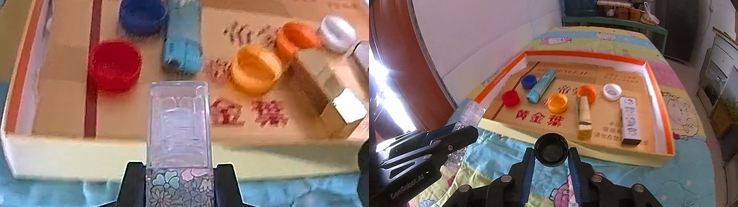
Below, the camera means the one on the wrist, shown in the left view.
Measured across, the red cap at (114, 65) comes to 3.1 centimeters.
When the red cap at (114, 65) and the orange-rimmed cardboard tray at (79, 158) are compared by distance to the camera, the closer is the orange-rimmed cardboard tray.
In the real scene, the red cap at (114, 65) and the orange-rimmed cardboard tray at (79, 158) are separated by 7.4 centimeters, point to point.
